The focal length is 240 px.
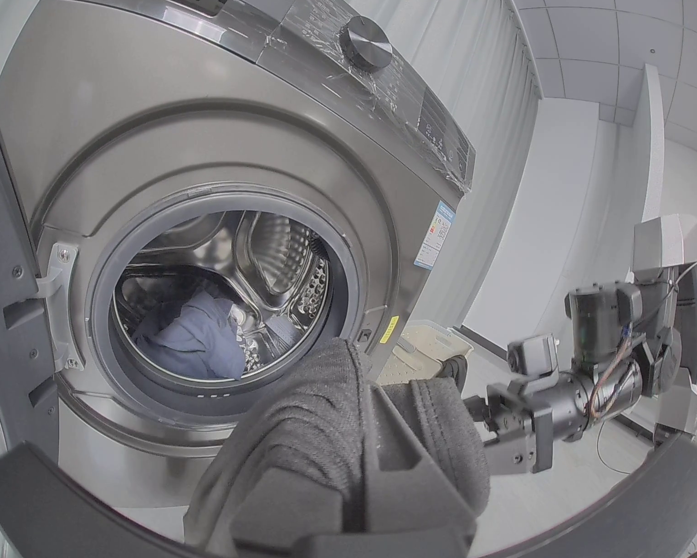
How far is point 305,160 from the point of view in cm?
21.3

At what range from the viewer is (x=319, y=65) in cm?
16.0

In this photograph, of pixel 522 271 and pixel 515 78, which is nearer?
pixel 515 78

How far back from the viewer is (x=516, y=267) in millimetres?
2037

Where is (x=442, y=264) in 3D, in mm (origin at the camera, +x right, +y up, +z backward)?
(664, 98, -1603)

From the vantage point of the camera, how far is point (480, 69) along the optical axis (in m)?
1.016

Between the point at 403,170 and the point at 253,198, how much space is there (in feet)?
0.623

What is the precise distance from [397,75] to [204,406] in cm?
50.0

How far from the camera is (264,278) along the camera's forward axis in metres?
0.565

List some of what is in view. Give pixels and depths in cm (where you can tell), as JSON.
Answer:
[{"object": "grey garment", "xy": [311, 444]}, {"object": "drum", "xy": [274, 260], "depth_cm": 56.8}]

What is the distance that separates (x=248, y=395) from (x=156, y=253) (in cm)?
32.6

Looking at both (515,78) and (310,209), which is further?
(515,78)

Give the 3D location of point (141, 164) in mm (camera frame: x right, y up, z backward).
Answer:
(-162, 86, -133)

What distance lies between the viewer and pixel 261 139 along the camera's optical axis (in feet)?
0.589

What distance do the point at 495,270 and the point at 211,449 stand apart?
257.9 cm

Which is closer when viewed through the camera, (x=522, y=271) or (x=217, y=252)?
(x=217, y=252)

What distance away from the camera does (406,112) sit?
233mm

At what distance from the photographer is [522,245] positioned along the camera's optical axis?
6.573 ft
